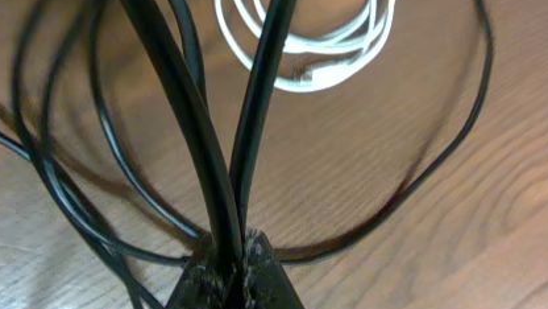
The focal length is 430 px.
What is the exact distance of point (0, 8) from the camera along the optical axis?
176 millimetres

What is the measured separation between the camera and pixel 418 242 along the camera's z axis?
285 millimetres

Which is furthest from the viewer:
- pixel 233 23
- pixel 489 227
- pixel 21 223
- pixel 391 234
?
pixel 489 227

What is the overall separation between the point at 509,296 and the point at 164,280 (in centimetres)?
24.1

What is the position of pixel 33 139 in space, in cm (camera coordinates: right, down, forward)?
(-11.2, -0.7, 18.7)

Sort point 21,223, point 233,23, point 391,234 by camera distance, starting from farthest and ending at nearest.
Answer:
point 391,234, point 233,23, point 21,223

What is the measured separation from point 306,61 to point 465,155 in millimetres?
130

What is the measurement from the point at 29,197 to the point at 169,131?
0.238 ft

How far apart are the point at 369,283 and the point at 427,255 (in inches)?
1.77

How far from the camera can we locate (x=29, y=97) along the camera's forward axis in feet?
0.606

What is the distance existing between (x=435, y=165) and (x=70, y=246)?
0.723ft

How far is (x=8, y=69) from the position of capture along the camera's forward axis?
180mm

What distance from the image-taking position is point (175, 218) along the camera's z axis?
0.715ft

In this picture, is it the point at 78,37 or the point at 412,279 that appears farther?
the point at 412,279

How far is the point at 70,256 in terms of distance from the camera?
198 millimetres

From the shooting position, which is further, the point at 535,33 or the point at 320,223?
the point at 535,33

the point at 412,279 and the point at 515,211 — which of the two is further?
the point at 515,211

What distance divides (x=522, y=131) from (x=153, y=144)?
0.834ft

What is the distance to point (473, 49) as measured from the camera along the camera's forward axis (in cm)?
29.3

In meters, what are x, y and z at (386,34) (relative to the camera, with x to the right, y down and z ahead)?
(0.067, -0.072, 0.263)

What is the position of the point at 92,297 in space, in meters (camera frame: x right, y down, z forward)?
(-0.088, 0.069, 0.204)

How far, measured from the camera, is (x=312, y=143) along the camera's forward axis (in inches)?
9.77

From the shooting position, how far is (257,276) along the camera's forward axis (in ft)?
0.257
